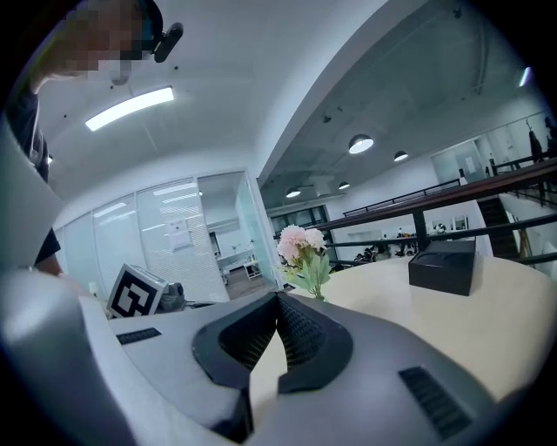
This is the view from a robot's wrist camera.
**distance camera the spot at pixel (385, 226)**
15.7 feet

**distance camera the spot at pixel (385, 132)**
10.3 feet

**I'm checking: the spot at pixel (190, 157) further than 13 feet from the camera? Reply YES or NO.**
NO

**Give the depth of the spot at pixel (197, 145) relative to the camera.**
6.5 feet

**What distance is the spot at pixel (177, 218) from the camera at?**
5.9 feet

